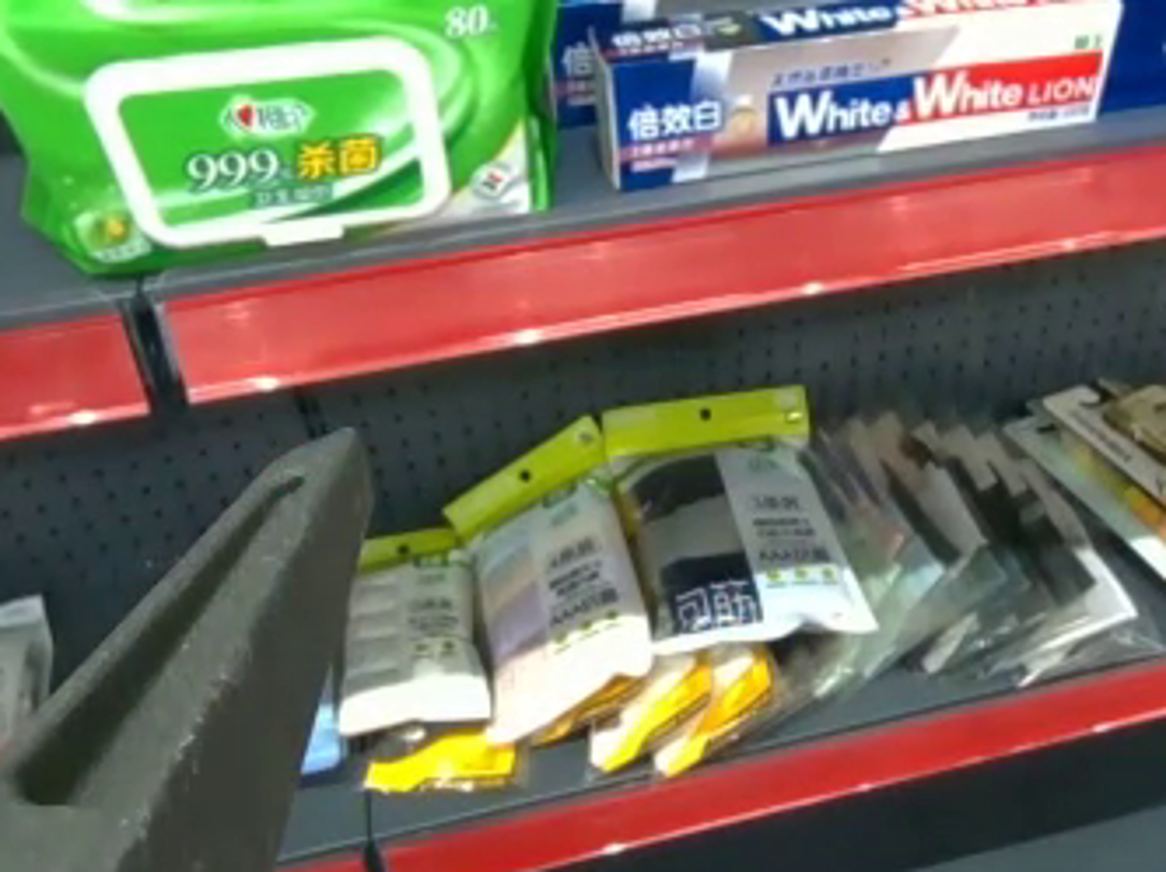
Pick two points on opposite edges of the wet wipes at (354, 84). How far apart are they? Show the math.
Physical size ≈ 18.6 cm
Opposite edges: (4, 121), (547, 65)
Size in pixels = √((547 - 4)² + (121 - 65)²) = 546 px
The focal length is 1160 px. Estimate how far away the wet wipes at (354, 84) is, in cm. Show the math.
Distance from the camera = focal length × physical size / size in pixels = 1160 × 18.6 / 546 = 39.5 cm
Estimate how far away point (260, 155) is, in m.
0.414
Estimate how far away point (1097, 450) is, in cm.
91.2
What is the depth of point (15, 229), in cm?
48.0
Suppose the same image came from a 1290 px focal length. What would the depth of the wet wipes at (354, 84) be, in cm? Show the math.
Distance from the camera = focal length × physical size / size in pixels = 1290 × 18.6 / 546 = 43.9 cm
